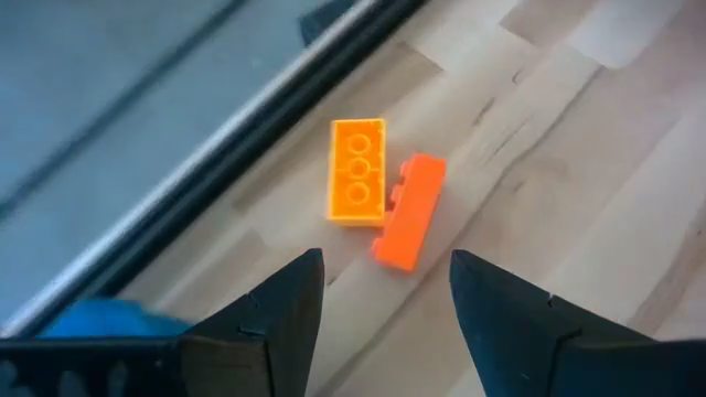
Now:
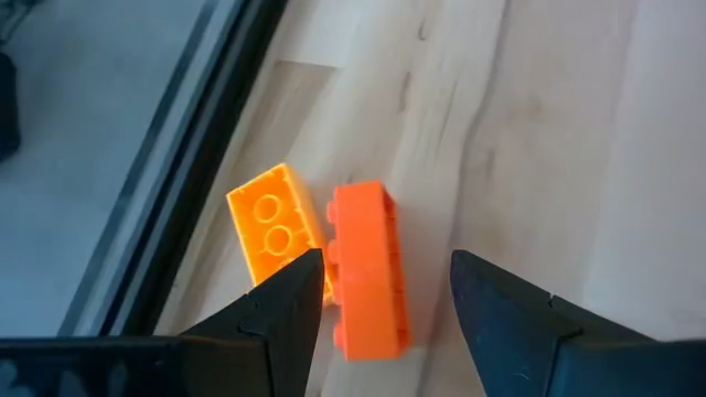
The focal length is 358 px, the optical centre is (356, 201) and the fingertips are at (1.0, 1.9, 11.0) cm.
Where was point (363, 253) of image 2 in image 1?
[416, 202]
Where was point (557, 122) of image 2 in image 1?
[573, 186]
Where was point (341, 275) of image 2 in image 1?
[396, 208]
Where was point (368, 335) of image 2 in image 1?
[397, 253]
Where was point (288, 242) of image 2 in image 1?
[365, 172]
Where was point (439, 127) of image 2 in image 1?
[495, 148]
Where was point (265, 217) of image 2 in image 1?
[355, 149]
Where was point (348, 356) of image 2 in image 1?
[378, 259]
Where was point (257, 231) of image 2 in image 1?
[346, 155]
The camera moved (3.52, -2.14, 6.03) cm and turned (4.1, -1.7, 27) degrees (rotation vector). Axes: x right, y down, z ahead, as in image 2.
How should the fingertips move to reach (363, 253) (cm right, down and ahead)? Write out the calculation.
In image 1: (416, 202)
Lens distortion: small
With the camera's turn undone = (416, 202) rotated by (-4.1, 1.7, -27) degrees = (426, 197)
Parallax in x = 426 - 363 = 63 px
Pixels from centre = 426 - 356 = 70 px
Depth = (focal length * move right - pixels from centre * move ahead) / parallax = (358 * 3.52 - 70 * 6.03) / 63 = (1260.16 - 422.1) / 63 = 838.06 / 63 = 13.3 cm
Right of the camera = (x - centre x) * depth / focal length = (363 - 356) * 13.3 / 358 = 0.3 cm
Down from the camera = (y - centre y) * depth / focal length = (253 - 201) * 13.3 / 358 = 1.9 cm
From the fingertips = (right, down, depth) - fingertips = (0.3, 1.9, 13.3) - (1.0, 1.9, 11.0) = (-0.7, 0.0, 2.3) cm
Between the fingers? no
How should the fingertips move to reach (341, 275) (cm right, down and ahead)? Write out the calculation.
In image 1: (396, 208)
Lens distortion: small
With the camera's turn undone = (396, 208) rotated by (-4.1, 1.7, -27) degrees = (411, 211)
Parallax in x = 411 - 341 = 70 px
Pixels from centre = 411 - 356 = 55 px
Depth = (focal length * move right - pixels from centre * move ahead) / parallax = (358 * 3.52 - 55 * 6.03) / 70 = (1260.16 - 331.65) / 70 = 928.51 / 70 = 13.3 cm
Right of the camera = (x - centre x) * depth / focal length = (341 - 356) * 13.3 / 358 = -0.6 cm
Down from the camera = (y - centre y) * depth / focal length = (275 - 201) * 13.3 / 358 = 2.7 cm
From the fingertips = (right, down, depth) - fingertips = (-0.6, 2.7, 13.3) - (1.0, 1.9, 11.0) = (-1.6, 0.8, 2.3) cm
Between the fingers? no
